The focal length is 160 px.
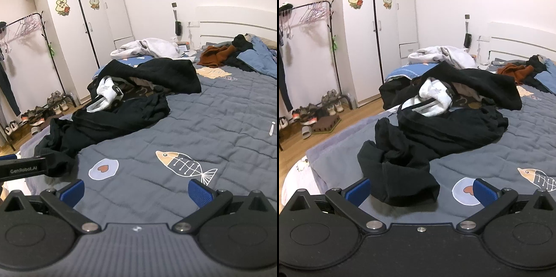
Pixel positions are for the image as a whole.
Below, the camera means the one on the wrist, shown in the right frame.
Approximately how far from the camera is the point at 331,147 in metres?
0.425

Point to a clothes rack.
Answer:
[279,72]

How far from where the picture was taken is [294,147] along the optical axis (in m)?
1.269

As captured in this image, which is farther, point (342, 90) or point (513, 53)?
point (342, 90)

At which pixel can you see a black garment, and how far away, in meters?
[409, 170], 0.236 meters

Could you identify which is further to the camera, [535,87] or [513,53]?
[513,53]

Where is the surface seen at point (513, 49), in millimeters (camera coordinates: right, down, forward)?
(1004, -956, 1277)

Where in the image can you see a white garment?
(434,102)

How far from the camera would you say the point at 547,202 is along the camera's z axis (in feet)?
0.215

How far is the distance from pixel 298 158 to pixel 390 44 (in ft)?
5.392

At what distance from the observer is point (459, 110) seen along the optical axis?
48.6cm

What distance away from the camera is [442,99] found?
0.438 metres

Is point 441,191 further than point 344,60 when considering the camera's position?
No

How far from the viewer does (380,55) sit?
67.35 inches

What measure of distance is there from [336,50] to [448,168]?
190.4 centimetres

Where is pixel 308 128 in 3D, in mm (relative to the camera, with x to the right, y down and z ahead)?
(-1152, -105, 1408)

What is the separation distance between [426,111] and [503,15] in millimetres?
1709

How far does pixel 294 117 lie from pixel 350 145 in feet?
4.967

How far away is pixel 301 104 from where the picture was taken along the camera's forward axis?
1551 mm

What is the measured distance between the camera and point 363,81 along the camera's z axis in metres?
1.706
